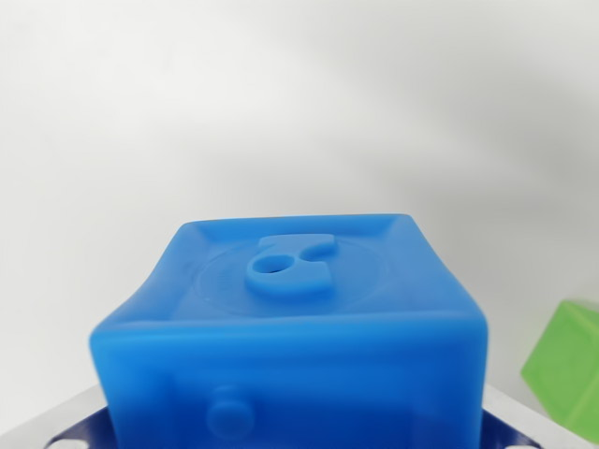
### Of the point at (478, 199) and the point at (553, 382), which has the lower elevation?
the point at (478, 199)

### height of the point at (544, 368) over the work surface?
1.7 centimetres

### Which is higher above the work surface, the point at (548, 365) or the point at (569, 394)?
the point at (569, 394)

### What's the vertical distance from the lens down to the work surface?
25.8 centimetres

